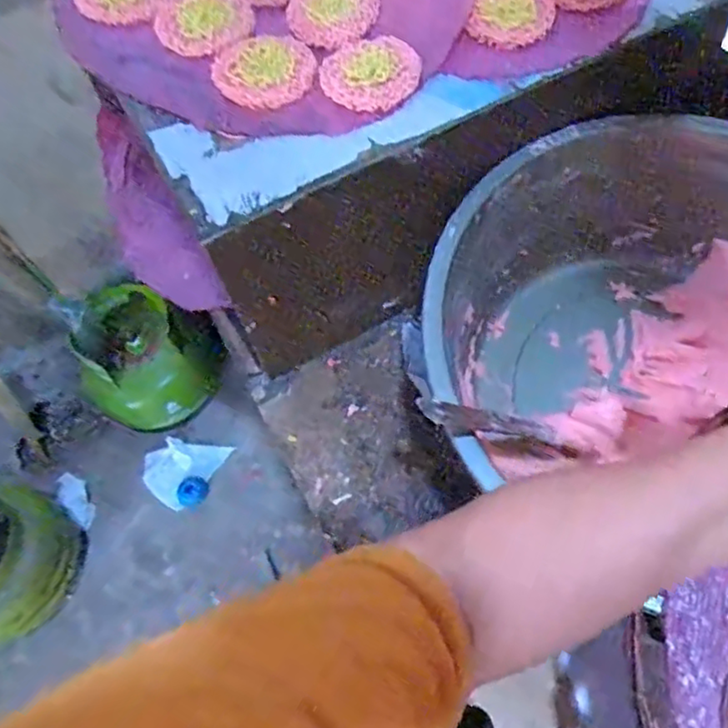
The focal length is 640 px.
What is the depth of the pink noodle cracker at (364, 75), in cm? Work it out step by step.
Edges: (318, 75), (421, 75)
Real span ≈ 8.1 cm
Span in pixels = 421 − 318 = 103 px
Depth = focal length × real span / span in pixels = 640 × 8.1 / 103 = 50.3 cm
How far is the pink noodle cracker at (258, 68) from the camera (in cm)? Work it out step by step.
Edges: (211, 72), (316, 72)
Real span ≈ 8.2 cm
Span in pixels = 316 − 211 = 105 px
Depth = focal length × real span / span in pixels = 640 × 8.2 / 105 = 50.0 cm
